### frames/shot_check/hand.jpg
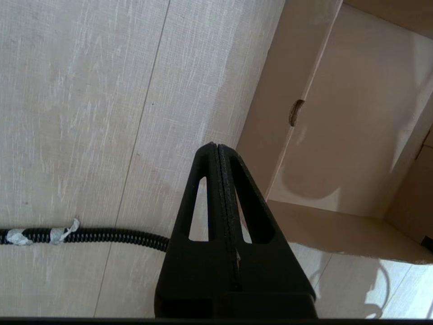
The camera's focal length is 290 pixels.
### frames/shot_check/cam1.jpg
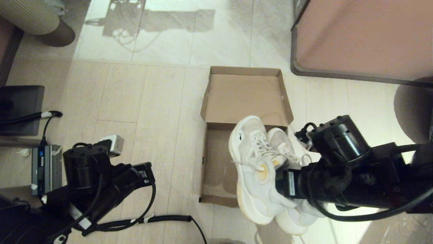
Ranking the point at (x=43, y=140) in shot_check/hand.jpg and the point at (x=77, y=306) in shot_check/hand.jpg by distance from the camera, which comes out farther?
The point at (x=77, y=306) in shot_check/hand.jpg.

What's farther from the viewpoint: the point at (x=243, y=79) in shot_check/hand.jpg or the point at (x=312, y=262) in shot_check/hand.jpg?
The point at (x=312, y=262) in shot_check/hand.jpg.

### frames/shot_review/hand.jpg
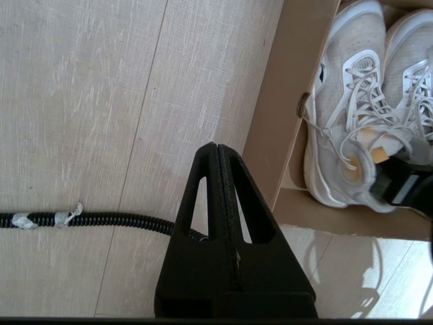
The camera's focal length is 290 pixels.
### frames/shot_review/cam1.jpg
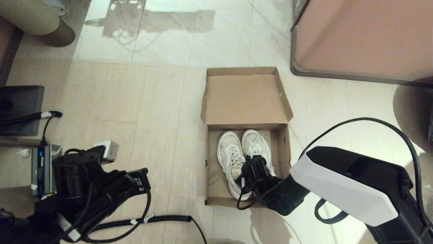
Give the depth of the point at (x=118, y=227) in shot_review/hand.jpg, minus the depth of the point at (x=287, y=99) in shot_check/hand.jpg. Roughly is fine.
11 cm.

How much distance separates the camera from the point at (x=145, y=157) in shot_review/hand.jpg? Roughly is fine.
~42 cm.

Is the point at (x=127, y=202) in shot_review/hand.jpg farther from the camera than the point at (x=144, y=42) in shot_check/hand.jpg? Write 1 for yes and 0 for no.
1

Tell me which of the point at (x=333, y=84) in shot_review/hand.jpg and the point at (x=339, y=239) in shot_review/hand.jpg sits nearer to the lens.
The point at (x=333, y=84) in shot_review/hand.jpg.

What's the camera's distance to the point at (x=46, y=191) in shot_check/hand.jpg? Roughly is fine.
~38 cm.

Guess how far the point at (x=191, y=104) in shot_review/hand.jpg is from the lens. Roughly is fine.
~41 cm.

